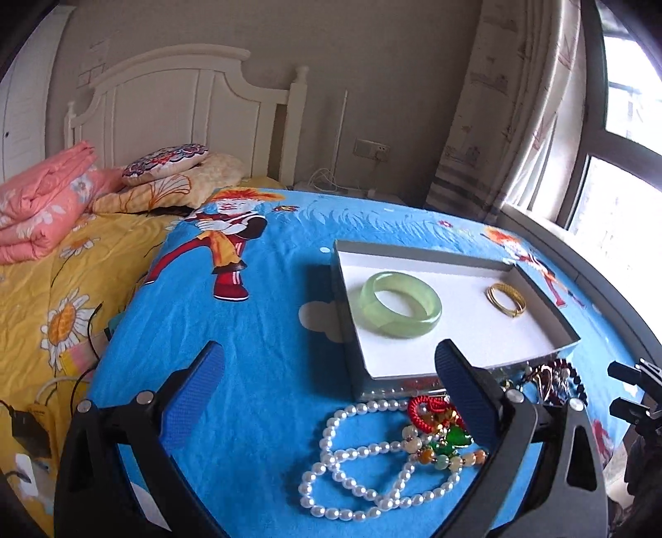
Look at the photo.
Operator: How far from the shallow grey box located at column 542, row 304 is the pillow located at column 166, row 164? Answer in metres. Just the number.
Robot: 1.057
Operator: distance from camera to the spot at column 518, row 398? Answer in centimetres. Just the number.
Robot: 6.0
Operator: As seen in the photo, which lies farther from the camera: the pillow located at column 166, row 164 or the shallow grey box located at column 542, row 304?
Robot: pillow
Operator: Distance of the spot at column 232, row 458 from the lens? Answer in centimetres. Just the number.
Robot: 10.7
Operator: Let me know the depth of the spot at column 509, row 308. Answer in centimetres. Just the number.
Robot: 26.8
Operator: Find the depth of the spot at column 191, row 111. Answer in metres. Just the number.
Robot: 0.886
